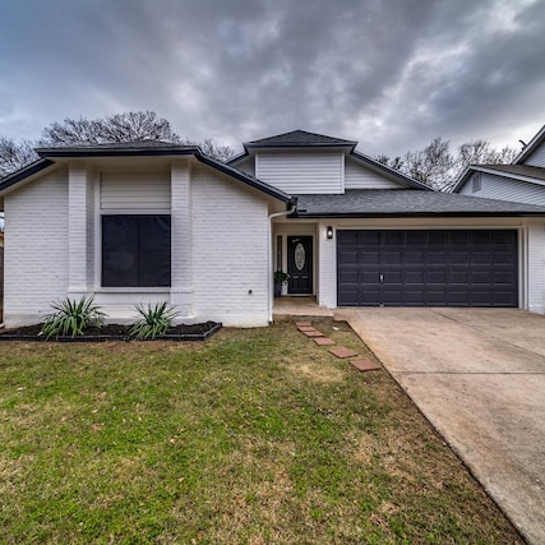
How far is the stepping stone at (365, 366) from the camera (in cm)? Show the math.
Opposite edges: (353, 365), (379, 365)
True size ≈ 36.7 cm
Size in the image = 379 − 353 = 26 px
Focal length ≈ 290 px
Depth = focal length × true size ÷ size in the image = 290 × 36.7 ÷ 26 = 409.3 cm
